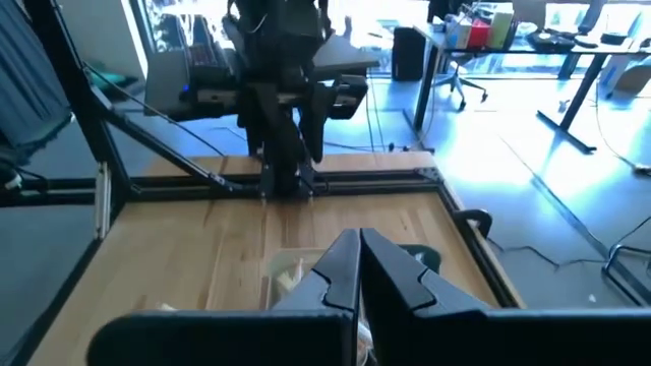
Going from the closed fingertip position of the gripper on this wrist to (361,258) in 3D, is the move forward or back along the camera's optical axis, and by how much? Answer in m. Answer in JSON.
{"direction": "back", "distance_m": 0.024}

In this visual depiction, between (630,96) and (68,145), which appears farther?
(630,96)

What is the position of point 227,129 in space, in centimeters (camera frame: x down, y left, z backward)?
(-44.3, 87.3, -274.5)

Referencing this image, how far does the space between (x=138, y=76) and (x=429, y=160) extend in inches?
137.33

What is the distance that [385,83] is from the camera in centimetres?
381.0

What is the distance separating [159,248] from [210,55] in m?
0.912

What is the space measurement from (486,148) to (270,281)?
2604 millimetres

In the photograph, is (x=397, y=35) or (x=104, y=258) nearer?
(x=104, y=258)

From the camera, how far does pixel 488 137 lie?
2862 millimetres

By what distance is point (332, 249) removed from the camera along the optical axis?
0.283 feet

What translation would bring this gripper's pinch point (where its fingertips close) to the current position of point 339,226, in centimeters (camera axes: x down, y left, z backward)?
(7.4, -0.5, -59.0)

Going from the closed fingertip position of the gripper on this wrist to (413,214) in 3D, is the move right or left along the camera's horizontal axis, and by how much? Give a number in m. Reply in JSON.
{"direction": "right", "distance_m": 0.173}

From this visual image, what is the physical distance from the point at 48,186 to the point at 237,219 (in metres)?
0.451

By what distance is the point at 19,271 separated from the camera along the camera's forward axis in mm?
1527

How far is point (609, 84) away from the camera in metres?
3.686

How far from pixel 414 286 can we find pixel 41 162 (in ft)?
9.878

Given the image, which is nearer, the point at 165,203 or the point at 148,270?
the point at 148,270

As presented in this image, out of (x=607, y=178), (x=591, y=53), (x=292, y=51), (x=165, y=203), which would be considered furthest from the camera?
(x=607, y=178)

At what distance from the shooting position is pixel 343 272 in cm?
7.2

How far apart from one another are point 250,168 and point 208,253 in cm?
28.6

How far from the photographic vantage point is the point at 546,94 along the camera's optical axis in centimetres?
364.9

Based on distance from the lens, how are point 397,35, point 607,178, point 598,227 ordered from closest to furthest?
point 598,227, point 607,178, point 397,35

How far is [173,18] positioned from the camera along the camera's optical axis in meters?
3.310

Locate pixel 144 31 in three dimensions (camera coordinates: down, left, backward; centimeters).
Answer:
(-152.1, 187.6, -326.8)

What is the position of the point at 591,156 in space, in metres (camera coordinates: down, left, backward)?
(-0.216, -2.113, -2.654)

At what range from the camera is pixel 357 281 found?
6.9 centimetres

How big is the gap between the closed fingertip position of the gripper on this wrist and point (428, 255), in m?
0.471
